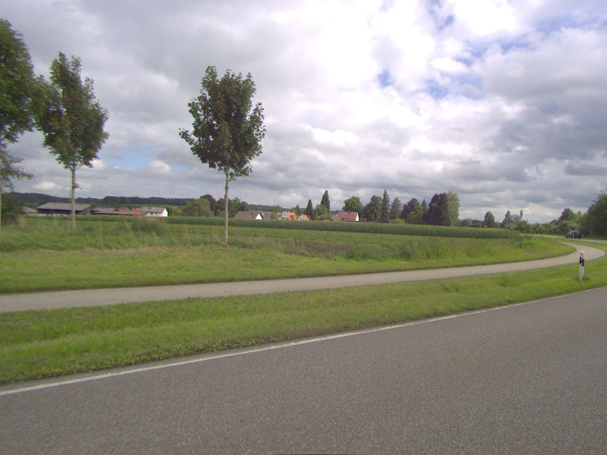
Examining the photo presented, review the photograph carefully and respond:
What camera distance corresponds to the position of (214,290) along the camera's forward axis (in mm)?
9397

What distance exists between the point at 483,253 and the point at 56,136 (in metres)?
22.7

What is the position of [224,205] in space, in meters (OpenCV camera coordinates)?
(-3.27, -0.86, 15.57)

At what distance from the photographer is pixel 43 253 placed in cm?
1215

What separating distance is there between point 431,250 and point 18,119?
18197mm

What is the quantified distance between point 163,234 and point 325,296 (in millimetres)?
9833

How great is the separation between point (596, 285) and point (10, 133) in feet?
61.4

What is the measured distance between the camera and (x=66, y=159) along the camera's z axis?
55.1ft

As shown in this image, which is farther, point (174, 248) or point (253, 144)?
point (253, 144)

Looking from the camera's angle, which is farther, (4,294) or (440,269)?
(440,269)

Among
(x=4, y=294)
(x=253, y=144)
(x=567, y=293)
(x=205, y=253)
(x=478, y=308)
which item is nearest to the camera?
(x=478, y=308)

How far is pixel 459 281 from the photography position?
11.5 meters

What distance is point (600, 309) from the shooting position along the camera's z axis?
740cm

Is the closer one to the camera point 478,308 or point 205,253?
point 478,308

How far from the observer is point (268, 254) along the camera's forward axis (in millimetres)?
14638

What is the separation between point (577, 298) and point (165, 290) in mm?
9763

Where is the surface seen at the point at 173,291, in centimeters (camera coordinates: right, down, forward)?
(-313, 151, 921)

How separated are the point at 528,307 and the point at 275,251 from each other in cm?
966

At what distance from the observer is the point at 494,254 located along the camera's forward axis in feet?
74.9

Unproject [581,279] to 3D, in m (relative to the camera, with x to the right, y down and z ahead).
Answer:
(8.78, 1.59, 11.41)

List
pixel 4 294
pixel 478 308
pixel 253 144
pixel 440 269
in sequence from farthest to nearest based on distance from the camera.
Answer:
pixel 253 144 > pixel 440 269 > pixel 4 294 > pixel 478 308

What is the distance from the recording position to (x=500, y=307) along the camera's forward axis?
24.6ft

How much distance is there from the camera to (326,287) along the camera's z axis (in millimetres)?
9814
